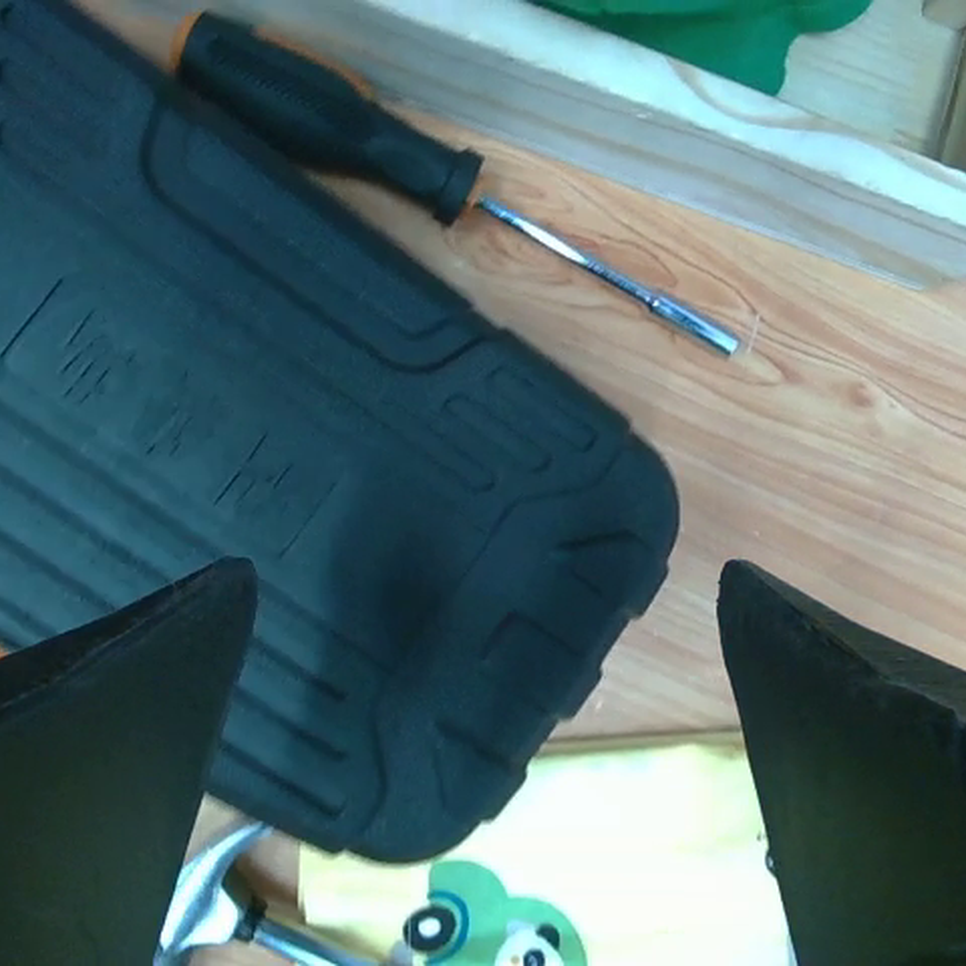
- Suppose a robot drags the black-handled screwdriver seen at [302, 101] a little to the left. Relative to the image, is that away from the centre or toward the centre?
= away from the centre
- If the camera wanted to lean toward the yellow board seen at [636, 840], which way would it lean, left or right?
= right
